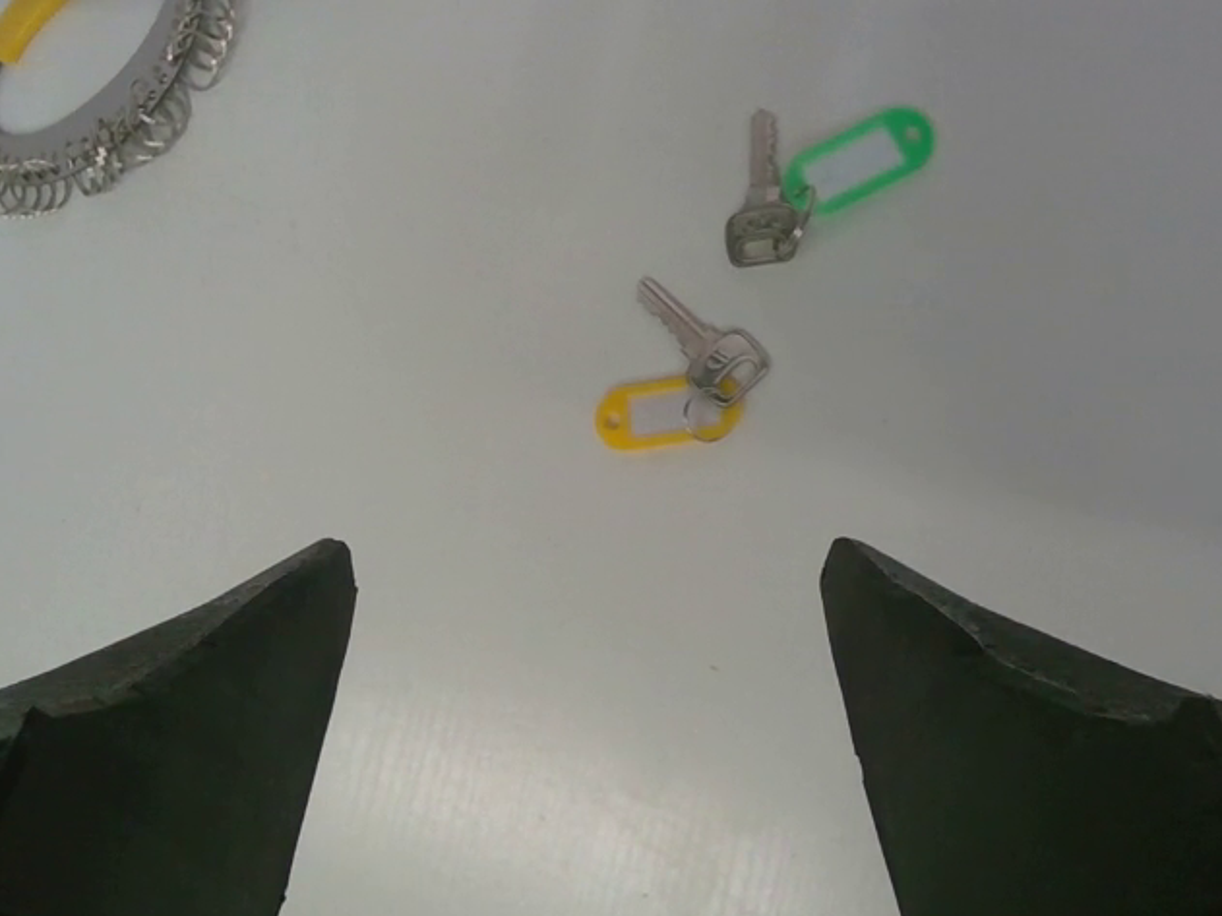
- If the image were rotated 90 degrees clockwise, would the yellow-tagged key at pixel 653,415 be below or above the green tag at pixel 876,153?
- above
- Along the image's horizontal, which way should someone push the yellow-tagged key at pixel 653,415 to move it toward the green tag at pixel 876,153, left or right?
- right
